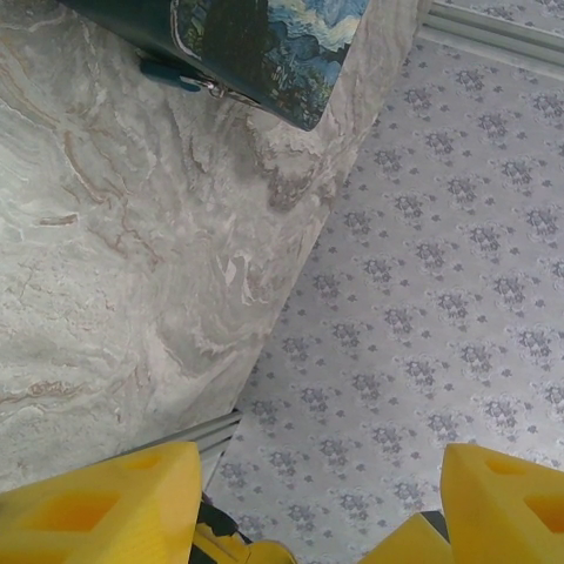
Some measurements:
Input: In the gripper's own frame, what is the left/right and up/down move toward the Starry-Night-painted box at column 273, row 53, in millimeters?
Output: Left: 21 millimetres, up: 76 millimetres.
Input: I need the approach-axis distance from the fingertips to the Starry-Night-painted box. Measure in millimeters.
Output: 193 millimetres.
